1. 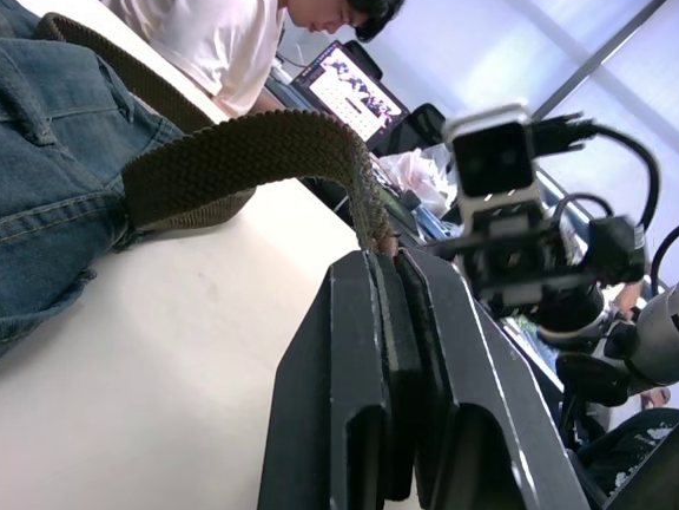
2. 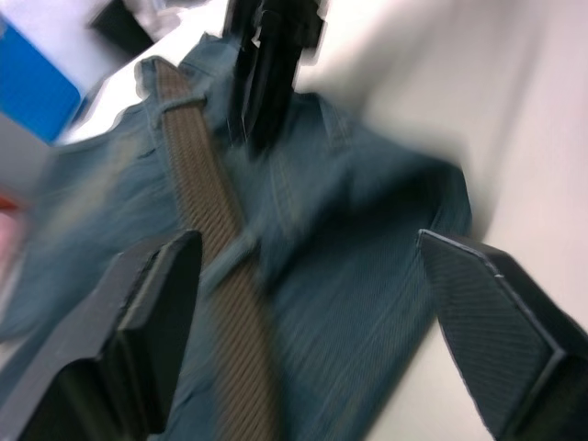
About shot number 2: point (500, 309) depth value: 67 mm.
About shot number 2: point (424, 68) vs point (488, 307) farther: Point (424, 68).
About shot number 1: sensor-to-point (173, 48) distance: 901 mm.
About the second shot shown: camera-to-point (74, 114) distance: 747 mm.
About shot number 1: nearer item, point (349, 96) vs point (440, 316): Point (440, 316).
